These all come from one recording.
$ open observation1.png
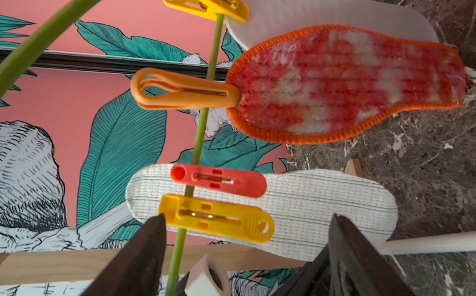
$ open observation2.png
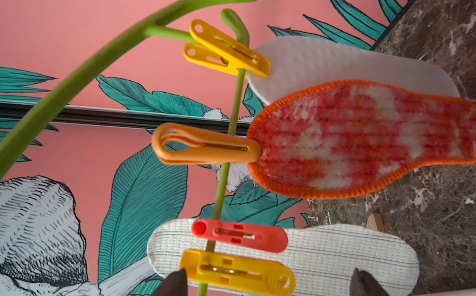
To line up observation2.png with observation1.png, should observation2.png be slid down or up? Up
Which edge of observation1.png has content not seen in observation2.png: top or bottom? Bottom
